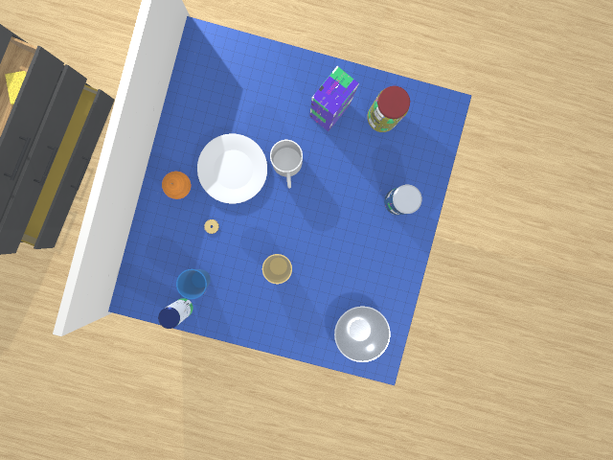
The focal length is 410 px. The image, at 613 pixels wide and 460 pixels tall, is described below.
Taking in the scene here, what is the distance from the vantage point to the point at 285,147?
1125 mm

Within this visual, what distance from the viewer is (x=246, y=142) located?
111.8 cm

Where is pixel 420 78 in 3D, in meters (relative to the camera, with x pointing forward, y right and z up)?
(1.932, 0.537, 0.712)

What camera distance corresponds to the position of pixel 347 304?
1144mm

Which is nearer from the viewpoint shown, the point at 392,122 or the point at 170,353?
the point at 392,122

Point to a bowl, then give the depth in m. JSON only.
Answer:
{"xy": [362, 333], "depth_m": 1.141}

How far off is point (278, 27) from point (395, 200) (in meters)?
1.286

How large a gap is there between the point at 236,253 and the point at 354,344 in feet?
1.356

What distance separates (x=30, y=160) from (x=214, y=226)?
0.851 metres

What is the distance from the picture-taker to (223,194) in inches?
44.15

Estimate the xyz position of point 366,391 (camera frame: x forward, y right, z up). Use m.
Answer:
(1.934, 0.281, -0.758)

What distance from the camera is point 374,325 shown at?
1.140 m

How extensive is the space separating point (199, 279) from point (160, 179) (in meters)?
0.294

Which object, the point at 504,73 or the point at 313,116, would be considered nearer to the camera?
the point at 313,116

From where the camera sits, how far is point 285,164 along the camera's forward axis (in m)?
1.133

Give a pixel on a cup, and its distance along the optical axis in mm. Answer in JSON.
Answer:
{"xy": [277, 268], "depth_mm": 1134}

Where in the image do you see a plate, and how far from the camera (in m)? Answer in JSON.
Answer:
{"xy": [232, 168], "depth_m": 1.130}

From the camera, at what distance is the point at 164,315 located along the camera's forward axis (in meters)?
0.998

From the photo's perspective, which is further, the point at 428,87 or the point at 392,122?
the point at 428,87

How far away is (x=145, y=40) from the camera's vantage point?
3.051ft
